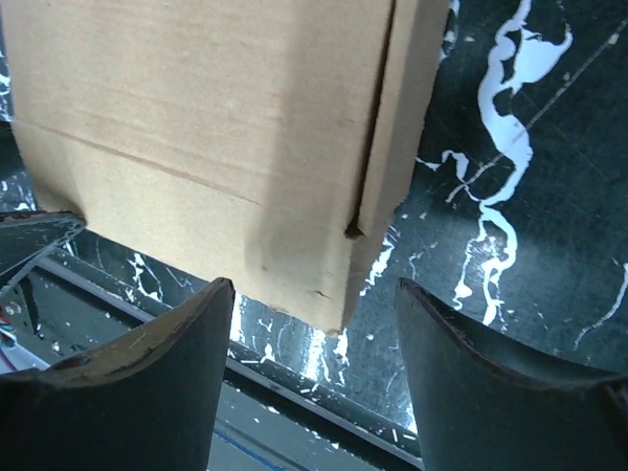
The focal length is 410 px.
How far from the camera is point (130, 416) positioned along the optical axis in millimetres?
67

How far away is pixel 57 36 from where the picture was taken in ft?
0.53

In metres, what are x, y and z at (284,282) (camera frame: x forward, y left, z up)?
(0.154, 0.011, -0.017)

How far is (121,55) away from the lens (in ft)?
0.49

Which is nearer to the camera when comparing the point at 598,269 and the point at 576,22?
the point at 576,22

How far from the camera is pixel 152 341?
8.8 cm

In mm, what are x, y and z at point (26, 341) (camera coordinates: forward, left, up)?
(435, 306, -113)

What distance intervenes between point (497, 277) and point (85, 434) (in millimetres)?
164

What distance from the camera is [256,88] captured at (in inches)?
5.08

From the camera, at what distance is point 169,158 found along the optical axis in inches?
6.09

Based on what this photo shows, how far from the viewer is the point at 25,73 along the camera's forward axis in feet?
0.58

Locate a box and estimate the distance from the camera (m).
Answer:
[211, 117], 0.140 m

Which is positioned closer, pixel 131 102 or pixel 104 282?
pixel 131 102

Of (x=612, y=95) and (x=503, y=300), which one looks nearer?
(x=612, y=95)

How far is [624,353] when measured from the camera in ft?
0.53

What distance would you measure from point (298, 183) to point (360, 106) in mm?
32

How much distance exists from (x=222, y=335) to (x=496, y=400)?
0.09 metres

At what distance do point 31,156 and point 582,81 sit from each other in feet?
0.77
